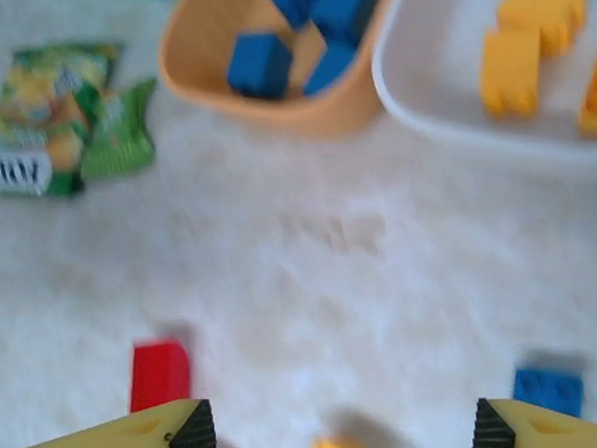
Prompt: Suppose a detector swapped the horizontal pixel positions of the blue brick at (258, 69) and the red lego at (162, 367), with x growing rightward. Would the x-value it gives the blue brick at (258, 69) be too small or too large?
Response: too small

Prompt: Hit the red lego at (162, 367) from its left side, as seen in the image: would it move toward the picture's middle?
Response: yes

